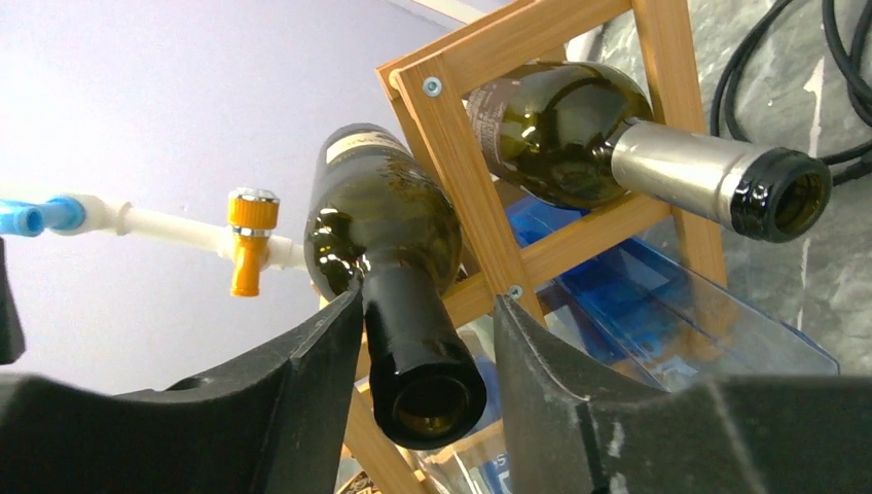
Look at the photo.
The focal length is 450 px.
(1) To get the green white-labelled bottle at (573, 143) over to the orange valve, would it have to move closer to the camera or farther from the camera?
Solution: farther
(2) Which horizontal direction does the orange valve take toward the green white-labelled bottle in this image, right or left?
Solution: right
